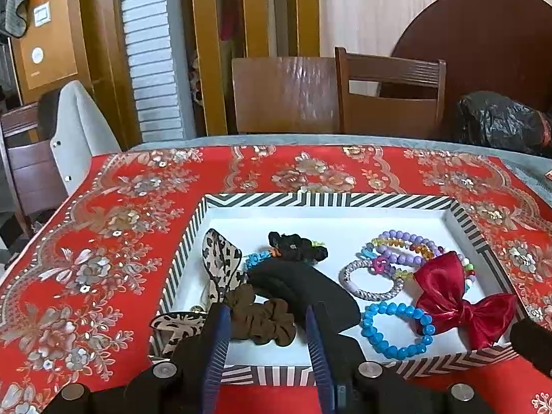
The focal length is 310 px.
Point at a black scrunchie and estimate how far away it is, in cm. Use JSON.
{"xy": [292, 246], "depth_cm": 28.6}
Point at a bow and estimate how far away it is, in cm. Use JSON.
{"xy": [486, 319], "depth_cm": 22.7}
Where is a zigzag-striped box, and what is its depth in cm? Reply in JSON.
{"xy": [343, 221], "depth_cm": 37.9}
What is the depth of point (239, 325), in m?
0.241
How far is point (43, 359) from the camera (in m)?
0.228
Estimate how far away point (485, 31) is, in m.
0.783
